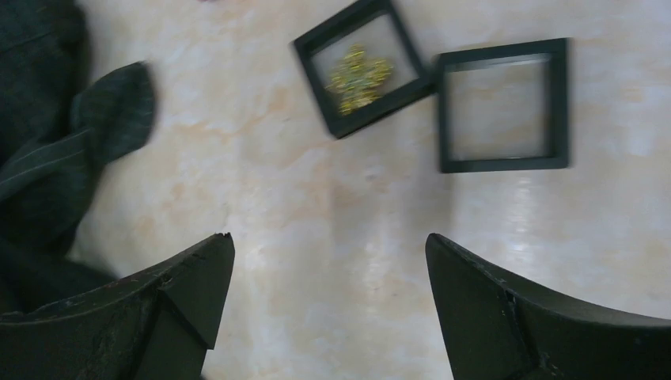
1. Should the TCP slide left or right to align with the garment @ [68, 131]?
left
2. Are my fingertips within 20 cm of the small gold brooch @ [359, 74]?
yes
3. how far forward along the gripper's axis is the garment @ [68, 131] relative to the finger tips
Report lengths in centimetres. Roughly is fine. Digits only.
15
